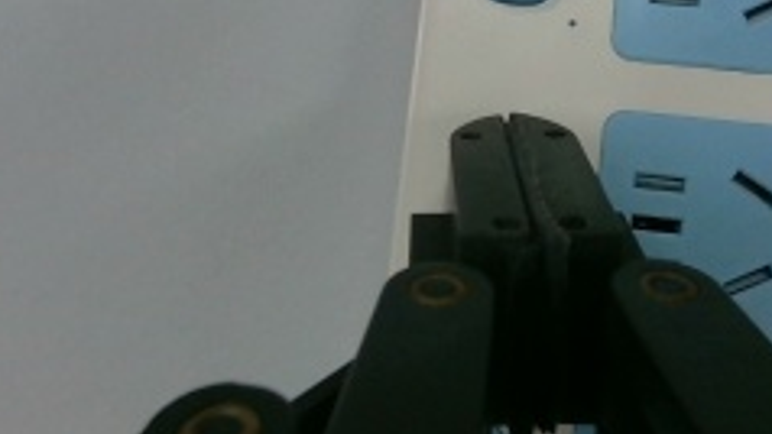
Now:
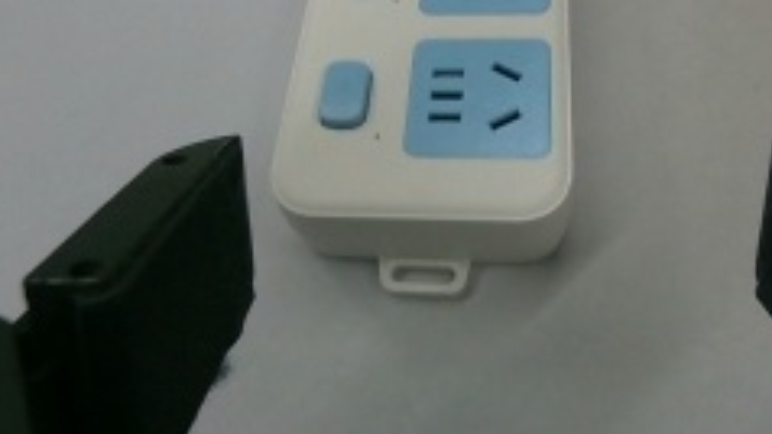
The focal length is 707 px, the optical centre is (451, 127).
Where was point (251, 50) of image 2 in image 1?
[292, 205]
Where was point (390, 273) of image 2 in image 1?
out of view
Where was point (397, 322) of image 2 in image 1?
out of view
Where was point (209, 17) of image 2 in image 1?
[222, 132]
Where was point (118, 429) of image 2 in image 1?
on the gripper
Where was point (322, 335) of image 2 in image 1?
out of view
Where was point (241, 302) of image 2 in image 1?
on the gripper
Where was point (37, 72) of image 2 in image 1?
out of view
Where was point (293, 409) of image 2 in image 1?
out of view
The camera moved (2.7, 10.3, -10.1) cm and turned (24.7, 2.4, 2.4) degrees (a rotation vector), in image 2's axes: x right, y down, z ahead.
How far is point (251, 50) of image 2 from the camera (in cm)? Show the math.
In image 1: (292, 205)
Lens distortion: small
Without the rotation = (292, 205) rotated by (-24.7, -2.4, -2.4) degrees = (243, 564)
Shift in y = 564 − 50 = 514 px
Pixels from centre = 564 − 127 = 437 px
Depth = (focal length × move down − pixels from centre × move ahead) / shift = (707 × 10.3 − 437 × (-10.1)) / 514 = (7282.1 − (-4413.7)) / 514 = 11695.8 / 514 = 22.8 cm
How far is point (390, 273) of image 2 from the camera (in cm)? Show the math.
In image 1: out of view, so can't triangulate
Estimated depth ≈ 17.8 cm
